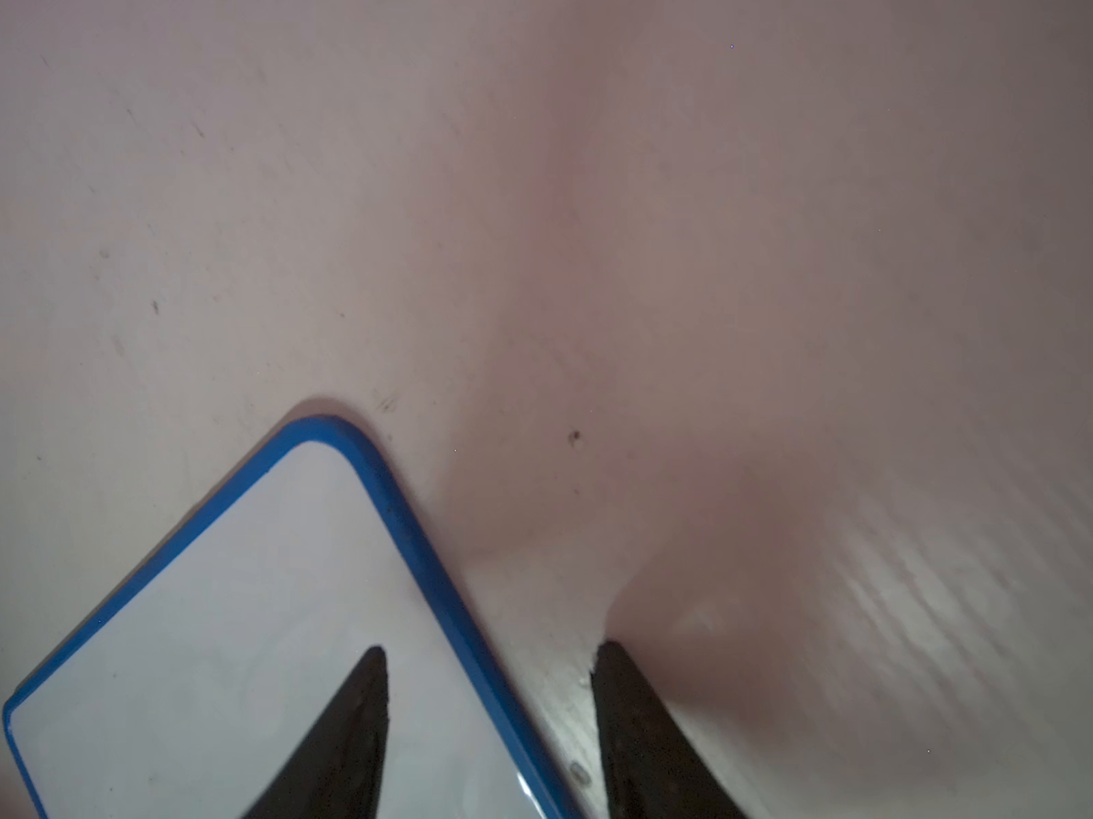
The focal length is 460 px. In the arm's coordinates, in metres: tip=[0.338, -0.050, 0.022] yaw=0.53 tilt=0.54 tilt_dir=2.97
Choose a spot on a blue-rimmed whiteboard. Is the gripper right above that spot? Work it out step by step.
Blue-rimmed whiteboard: pixel (157, 721)
Where the gripper would land: (528, 630)
Error right in the picture ≈ -0.161 m
Error up in the picture ≈ -0.079 m
Picture right, in the arm's axes = (cos(yaw), sin(yaw)) = (cos(0.53), sin(0.53)) = (0.863, 0.506)
Picture up, in the arm's axes = (-sin(yaw), cos(yaw)) = (-0.506, 0.863)
Move = error right * picture right + error up * picture up = -0.161 * (0.863, 0.506) + (-0.079) * (-0.506, 0.863) = (-0.099, -0.150) m
Target = tip + move = (0.338, -0.050) + (-0.099, -0.150) = (0.239, -0.200) m
Distance to move = sqrt((-0.099)^2 + (-0.150)^2) = 0.180 m
Lined up (within 0.02 m)? 0.180 >= 0.02, so no
